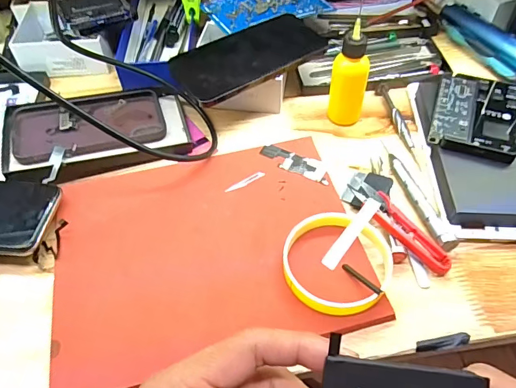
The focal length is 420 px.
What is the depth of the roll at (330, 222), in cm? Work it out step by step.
Edge pixels: (282, 264), (393, 264)
Actual size parallel to the image plane ≈ 8.7 cm
Size in pixels = 393 - 282 = 111 px
Distance from the camera = focal length × actual size / size in pixels = 420 × 8.7 / 111 = 32.9 cm
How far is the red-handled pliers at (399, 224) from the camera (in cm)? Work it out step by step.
Edge pixels: (349, 184), (443, 276)
Actual size parallel to the image plane ≈ 11.0 cm
Size in pixels = √((443 - 349)² + (276 - 184)²) = 132 px
Distance from the camera = focal length × actual size / size in pixels = 420 × 11.0 / 132 = 35.0 cm
